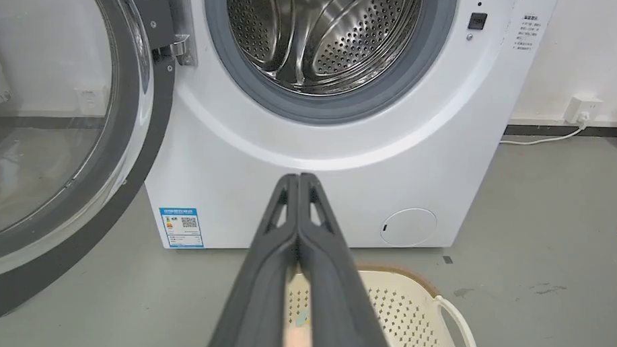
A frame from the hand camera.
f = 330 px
Relative to the camera, the surface at (560, 210) sits at a depth of 87 cm.
Comparing the surface at (606, 54) with the surface at (446, 246), the nearer to the camera is the surface at (446, 246).
The surface at (202, 107) sits 50 cm from the camera.
The estimated depth of the surface at (179, 74) from the camera is 47 cm.
The picture puts the surface at (196, 345) at a depth of 55 cm.
The camera sees the surface at (536, 10) at a depth of 43 cm.
The real-world distance between the surface at (179, 74) and the surface at (606, 54) is approximately 130 cm.
